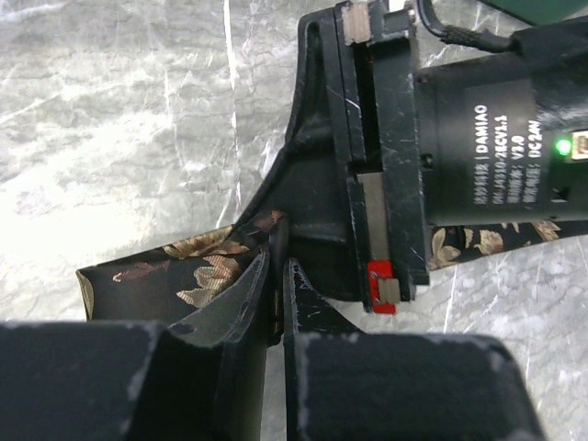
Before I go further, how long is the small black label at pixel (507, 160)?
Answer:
0.035 meters.
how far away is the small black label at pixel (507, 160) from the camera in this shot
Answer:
0.099 meters.
